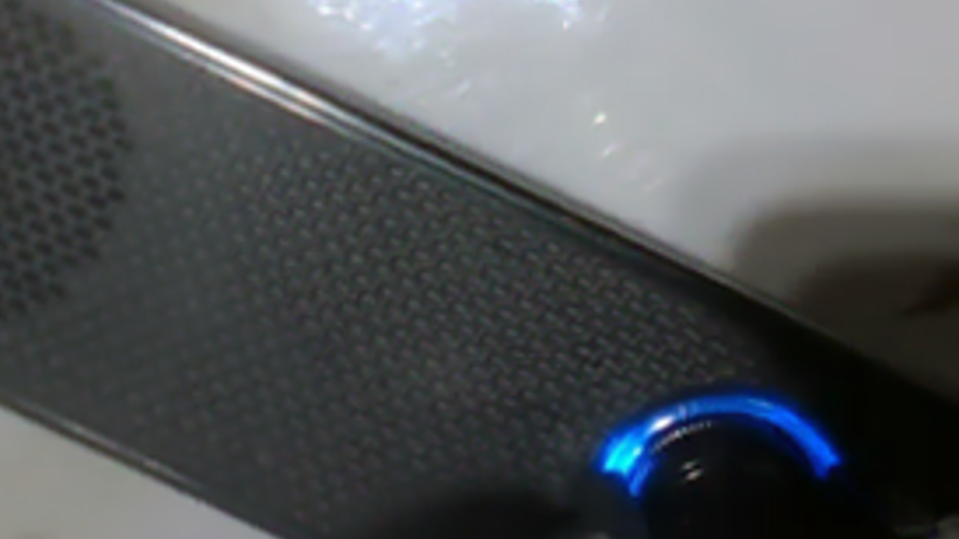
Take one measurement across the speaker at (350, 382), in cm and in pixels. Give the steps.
Actual size ≈ 6.2 cm
Endpoints: (279, 532), (459, 153)
Size in pixels = √((459 - 279)² + (532 - 153)²) = 420 px
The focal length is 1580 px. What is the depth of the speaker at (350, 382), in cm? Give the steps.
Distance = focal length · actual size / size in pixels = 1580 · 6.2 / 420 = 23.3 cm
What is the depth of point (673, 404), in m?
0.224
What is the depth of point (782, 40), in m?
0.265
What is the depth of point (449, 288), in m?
0.227
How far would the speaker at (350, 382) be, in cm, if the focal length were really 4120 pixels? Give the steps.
Distance = focal length · actual size / size in pixels = 4120 · 6.2 / 420 = 60.8 cm
